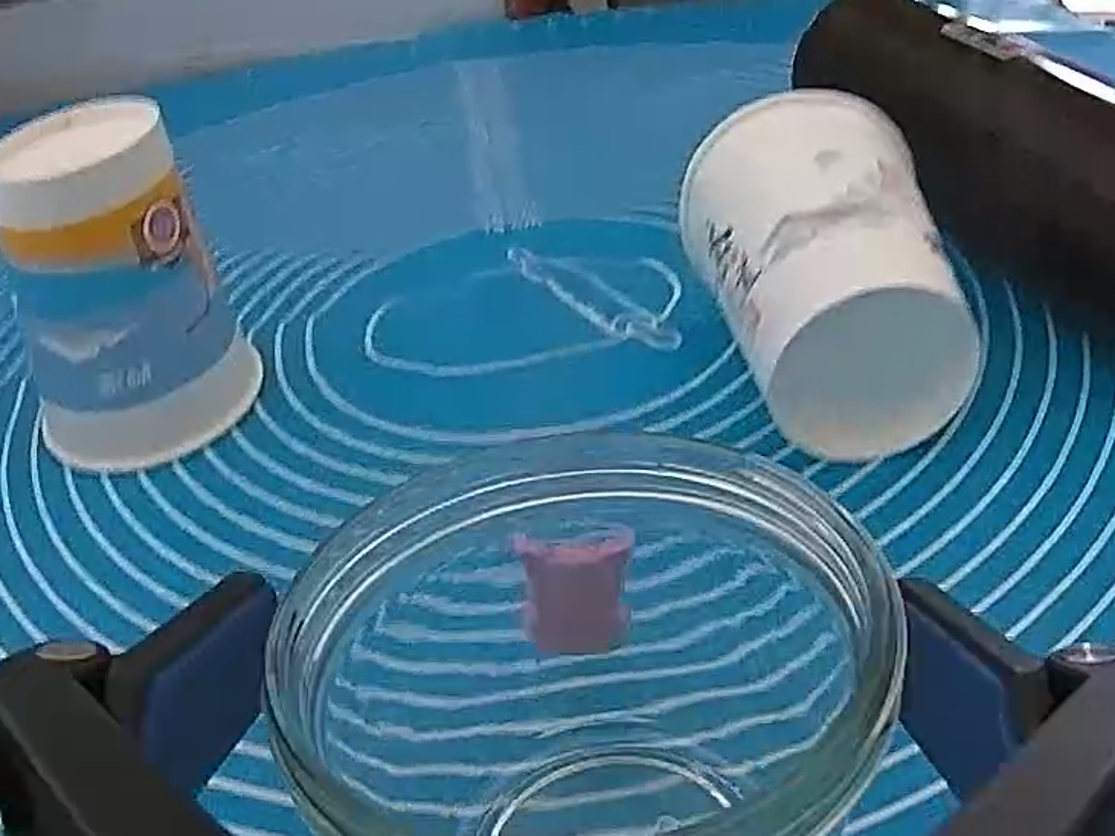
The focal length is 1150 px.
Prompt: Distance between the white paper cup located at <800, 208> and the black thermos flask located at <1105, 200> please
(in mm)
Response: That's roughly 79 mm.

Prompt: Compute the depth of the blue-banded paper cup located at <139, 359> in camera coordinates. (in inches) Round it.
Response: Somewhere near 11 in.

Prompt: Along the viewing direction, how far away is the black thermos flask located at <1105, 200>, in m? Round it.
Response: Around 0.26 m.

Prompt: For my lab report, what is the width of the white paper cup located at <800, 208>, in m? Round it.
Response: It measures about 0.05 m.

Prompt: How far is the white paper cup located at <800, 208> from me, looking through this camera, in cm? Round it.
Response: The white paper cup located at <800, 208> sits about 26 cm away.

